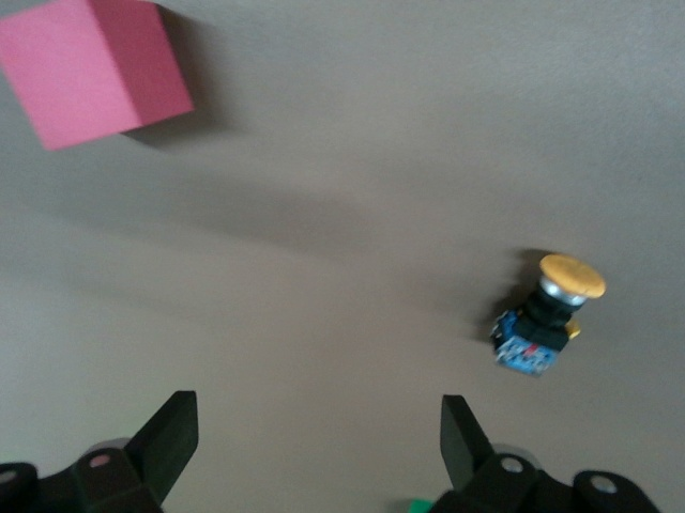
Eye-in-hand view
What's the z-distance of the button at (x=546, y=315) from the camera?
(A) 10.1 inches (B) 5.0 inches (C) 2.5 inches (D) 1.2 inches
A
Any idea how far the button at (x=546, y=315) is from the spot at pixel (x=117, y=393)?
(A) 27.6 inches (B) 14.9 inches
B
Which is the more distant of the spot at pixel (x=557, y=177) and the spot at pixel (x=75, y=297)?
(A) the spot at pixel (x=75, y=297) (B) the spot at pixel (x=557, y=177)
A
